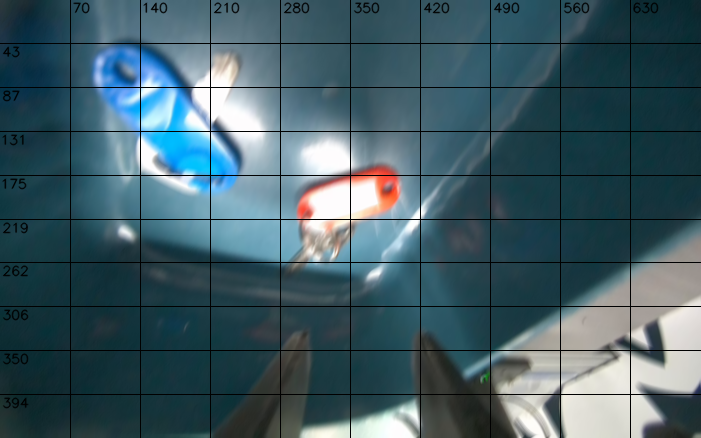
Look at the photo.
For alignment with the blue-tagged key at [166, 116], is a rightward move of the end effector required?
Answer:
no
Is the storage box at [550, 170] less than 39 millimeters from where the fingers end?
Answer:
no
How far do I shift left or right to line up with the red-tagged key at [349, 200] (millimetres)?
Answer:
left 3 millimeters
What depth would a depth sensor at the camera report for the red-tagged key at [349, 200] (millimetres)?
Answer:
110 millimeters
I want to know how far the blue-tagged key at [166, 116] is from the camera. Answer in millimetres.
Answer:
79 millimeters
